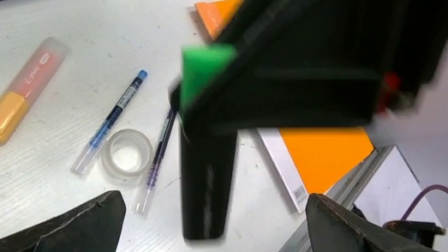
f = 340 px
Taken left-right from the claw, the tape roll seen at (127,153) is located 10.2 cm to the left.
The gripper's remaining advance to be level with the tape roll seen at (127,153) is 15.4 cm.
